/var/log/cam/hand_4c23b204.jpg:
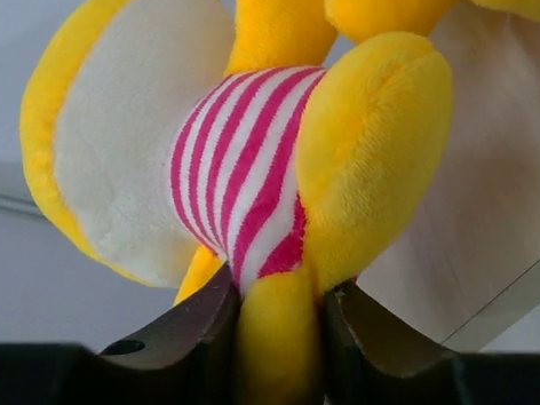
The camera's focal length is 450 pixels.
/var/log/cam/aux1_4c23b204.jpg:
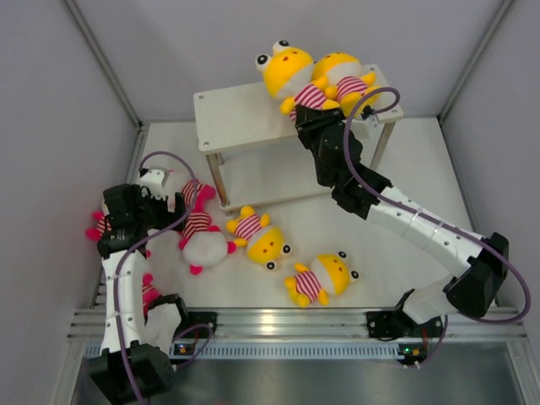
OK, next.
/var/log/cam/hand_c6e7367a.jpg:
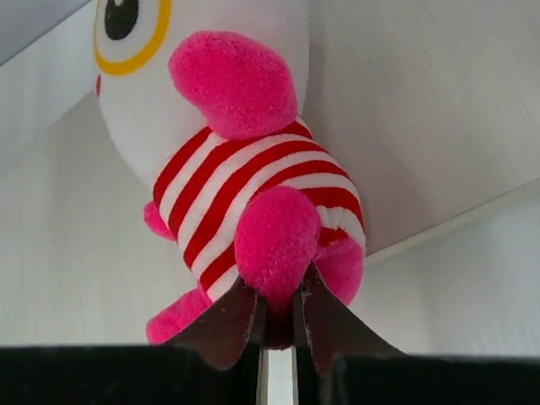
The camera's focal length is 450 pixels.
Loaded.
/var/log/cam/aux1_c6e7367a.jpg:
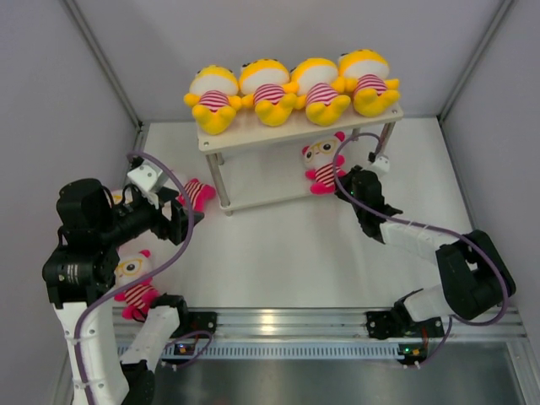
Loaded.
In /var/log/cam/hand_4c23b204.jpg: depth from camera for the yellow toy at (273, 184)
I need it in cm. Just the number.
10.3
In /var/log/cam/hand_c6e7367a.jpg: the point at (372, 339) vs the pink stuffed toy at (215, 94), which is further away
pink stuffed toy at (215, 94)
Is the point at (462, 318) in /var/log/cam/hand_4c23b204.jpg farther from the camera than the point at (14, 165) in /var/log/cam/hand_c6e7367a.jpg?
No
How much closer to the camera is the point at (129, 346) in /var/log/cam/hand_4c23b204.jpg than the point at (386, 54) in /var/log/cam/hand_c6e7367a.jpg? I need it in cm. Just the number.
12.7
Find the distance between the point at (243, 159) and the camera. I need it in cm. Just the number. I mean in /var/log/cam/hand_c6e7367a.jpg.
13.9
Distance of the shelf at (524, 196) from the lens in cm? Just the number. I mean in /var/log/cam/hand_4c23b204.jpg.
12.8
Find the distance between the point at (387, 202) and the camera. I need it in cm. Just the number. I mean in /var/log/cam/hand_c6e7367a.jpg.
18.9
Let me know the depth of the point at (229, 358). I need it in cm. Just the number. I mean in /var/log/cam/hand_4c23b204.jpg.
9.6
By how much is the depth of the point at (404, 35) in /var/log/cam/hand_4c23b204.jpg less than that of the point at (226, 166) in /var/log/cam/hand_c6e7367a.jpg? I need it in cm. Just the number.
4.6
